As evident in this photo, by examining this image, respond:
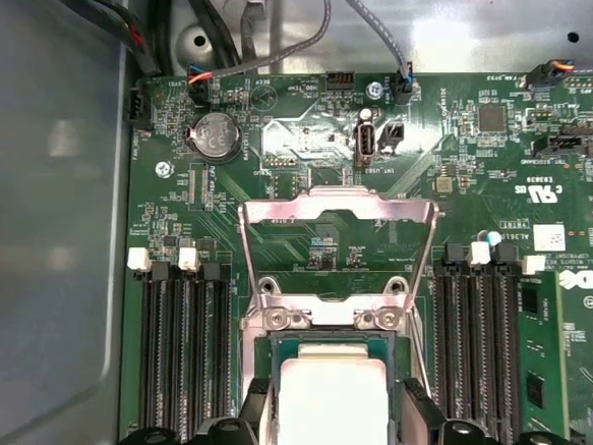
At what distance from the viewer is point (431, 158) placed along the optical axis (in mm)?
177

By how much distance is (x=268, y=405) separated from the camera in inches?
5.43

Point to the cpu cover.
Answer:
(338, 202)

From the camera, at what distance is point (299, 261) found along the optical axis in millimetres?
175

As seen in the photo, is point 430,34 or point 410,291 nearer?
point 410,291

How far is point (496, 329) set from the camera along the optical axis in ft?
0.54

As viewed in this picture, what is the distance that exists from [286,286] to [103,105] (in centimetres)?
10.7

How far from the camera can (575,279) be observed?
0.553ft

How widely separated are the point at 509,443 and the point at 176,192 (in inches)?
6.87

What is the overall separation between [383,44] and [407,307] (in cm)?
12.7

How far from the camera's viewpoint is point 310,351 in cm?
16.5

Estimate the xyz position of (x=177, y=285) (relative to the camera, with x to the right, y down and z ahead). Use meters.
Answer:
(-0.050, 0.027, 0.172)

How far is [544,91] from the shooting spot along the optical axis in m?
0.18

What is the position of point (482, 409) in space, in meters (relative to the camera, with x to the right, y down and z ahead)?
(0.076, 0.077, 0.162)

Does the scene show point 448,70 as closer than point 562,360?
No

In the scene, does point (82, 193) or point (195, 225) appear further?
point (195, 225)

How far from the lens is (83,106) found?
153mm

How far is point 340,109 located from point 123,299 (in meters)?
0.13
